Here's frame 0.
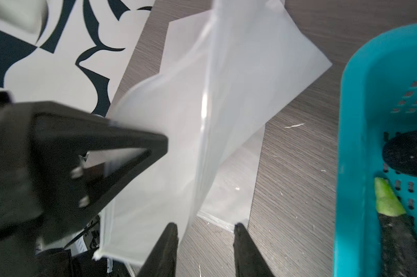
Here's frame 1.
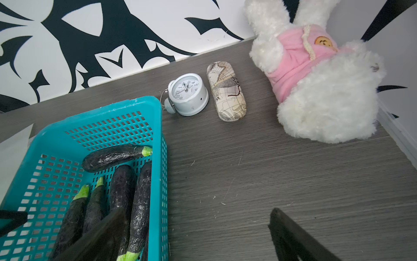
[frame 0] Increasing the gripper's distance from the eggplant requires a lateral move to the left.
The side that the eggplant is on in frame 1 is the left.
